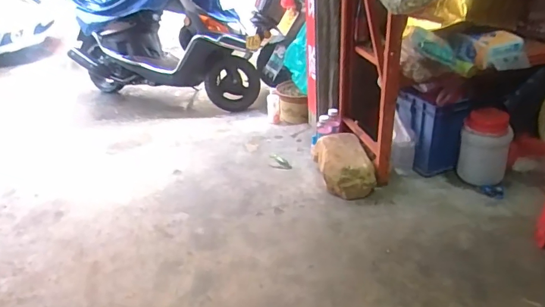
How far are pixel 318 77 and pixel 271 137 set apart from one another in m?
0.425

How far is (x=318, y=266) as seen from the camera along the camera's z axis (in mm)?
1424

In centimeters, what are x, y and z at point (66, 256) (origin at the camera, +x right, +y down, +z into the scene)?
(-73.7, 36.9, 152.0)

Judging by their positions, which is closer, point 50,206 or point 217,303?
point 217,303

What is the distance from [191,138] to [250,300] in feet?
4.339

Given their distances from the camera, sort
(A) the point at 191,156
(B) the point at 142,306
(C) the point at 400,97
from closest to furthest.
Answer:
1. (B) the point at 142,306
2. (C) the point at 400,97
3. (A) the point at 191,156

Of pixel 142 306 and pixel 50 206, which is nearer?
pixel 142 306

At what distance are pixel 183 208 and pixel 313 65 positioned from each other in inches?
38.40

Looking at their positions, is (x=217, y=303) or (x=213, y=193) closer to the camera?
(x=217, y=303)

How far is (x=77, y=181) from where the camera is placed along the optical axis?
6.657 ft

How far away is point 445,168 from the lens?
192.1 centimetres

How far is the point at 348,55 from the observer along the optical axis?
197.7 cm

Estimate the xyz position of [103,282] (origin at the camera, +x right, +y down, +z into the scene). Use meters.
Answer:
(-0.553, 0.423, 1.388)

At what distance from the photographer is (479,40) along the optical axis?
63.07 inches

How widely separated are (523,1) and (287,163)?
1234 mm

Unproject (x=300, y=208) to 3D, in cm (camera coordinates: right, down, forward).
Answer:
(11.1, 22.2, 171.1)

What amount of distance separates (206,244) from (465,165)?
44.80 inches

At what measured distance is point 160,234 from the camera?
159.4 centimetres

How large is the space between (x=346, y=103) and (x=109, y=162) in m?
1.267

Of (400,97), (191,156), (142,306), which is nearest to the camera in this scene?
(142,306)

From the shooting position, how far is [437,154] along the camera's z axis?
1862 mm

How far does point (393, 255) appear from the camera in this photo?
1.451m

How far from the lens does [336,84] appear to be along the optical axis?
2.065 metres
